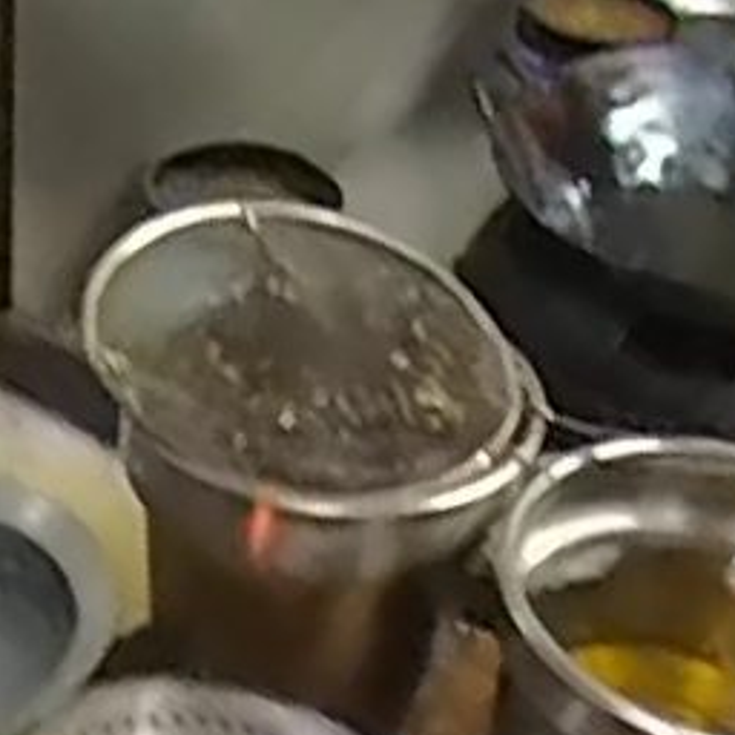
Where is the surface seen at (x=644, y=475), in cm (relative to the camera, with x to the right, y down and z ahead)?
(15.4, 6.0, 98.2)

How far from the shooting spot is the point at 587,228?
140.2 centimetres

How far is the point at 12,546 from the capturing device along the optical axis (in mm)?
1141

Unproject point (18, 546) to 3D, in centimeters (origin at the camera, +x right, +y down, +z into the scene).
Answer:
(-22.8, 11.7, 114.0)

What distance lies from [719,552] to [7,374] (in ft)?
1.998

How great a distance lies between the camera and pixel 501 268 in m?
1.296

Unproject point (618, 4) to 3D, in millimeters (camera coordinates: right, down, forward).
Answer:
(246, -356, 1761)

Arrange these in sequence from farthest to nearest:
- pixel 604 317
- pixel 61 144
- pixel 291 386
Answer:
pixel 61 144 → pixel 604 317 → pixel 291 386

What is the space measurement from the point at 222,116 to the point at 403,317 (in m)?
0.500

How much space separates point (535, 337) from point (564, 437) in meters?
0.347

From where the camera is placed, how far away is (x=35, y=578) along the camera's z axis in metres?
1.147

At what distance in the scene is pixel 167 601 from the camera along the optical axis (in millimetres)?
1026

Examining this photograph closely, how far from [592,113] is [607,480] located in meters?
0.563

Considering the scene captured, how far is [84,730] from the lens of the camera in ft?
2.937

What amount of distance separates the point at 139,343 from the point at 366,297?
147 mm

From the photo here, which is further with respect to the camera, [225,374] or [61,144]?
[61,144]

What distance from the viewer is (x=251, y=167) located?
1.391 metres

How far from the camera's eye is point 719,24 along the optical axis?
6.453 feet

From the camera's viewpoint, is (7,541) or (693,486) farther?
(7,541)

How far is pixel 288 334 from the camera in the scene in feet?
3.390

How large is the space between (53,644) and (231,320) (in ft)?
0.912

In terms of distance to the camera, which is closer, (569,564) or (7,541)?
(569,564)

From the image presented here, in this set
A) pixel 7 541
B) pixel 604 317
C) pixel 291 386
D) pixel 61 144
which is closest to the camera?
pixel 291 386
